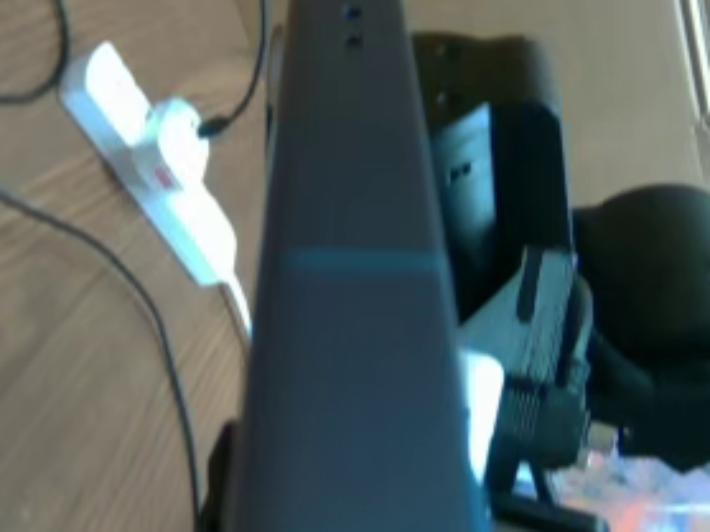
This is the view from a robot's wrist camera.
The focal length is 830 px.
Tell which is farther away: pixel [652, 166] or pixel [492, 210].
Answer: pixel [652, 166]
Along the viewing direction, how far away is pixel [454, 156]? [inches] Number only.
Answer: 8.7
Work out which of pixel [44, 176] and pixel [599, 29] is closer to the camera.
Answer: pixel [44, 176]
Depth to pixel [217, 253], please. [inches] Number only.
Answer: 25.7
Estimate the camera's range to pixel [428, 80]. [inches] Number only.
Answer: 9.1
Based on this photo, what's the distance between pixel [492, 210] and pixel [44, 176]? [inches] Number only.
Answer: 14.0
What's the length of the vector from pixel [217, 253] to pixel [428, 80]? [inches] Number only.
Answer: 17.4
